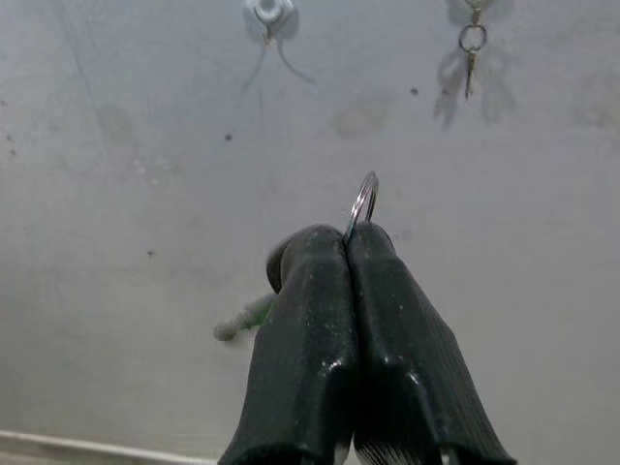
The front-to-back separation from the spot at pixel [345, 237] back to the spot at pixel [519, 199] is 15 inches.
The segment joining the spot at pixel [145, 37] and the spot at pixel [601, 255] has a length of 25 inches.
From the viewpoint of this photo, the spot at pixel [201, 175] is 22 inches away.
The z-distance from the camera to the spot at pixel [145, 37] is 20 inches.
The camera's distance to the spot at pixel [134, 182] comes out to 24 inches.
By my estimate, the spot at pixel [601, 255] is 18 inches from the camera.
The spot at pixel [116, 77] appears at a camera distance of 21 inches.
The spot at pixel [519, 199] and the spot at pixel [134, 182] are 21 inches apart.
